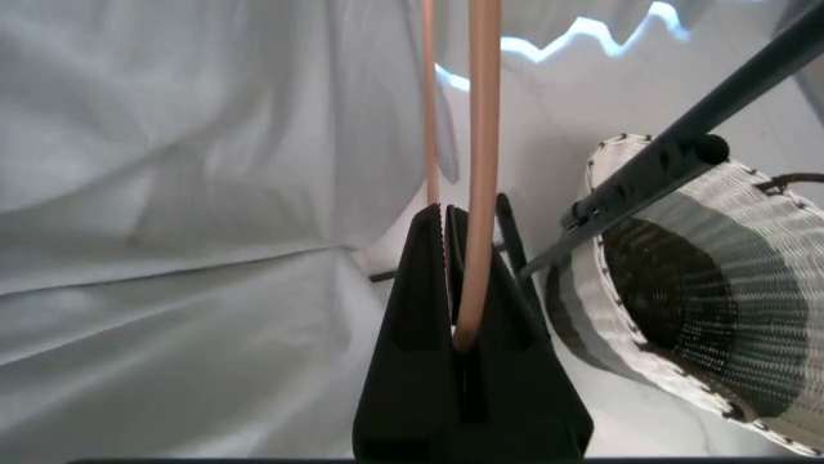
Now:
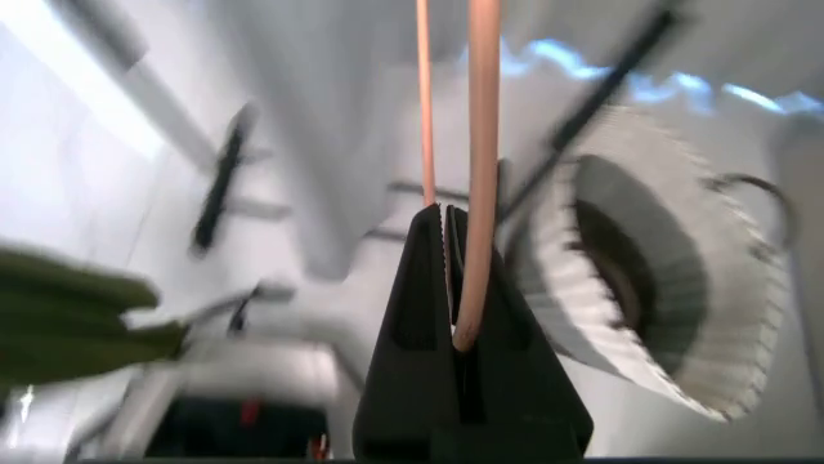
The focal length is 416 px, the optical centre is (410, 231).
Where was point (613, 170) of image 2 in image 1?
hidden
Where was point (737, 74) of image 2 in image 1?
out of view
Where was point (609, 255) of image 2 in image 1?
[656, 255]
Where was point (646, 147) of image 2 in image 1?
hidden
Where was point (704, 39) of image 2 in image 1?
out of view
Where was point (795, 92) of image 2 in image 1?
out of view
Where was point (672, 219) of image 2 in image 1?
[719, 218]
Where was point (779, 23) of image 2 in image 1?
out of view
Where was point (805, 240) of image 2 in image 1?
out of view
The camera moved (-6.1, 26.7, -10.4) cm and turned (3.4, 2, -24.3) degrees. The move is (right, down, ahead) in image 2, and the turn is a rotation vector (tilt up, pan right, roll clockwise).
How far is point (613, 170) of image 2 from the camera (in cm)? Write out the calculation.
Same point in image 1: hidden, so can't triangulate
Depth ≈ 90.3 cm
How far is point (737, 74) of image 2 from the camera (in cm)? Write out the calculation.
Same point in image 1: out of view, so can't triangulate
Depth ≈ 127.5 cm
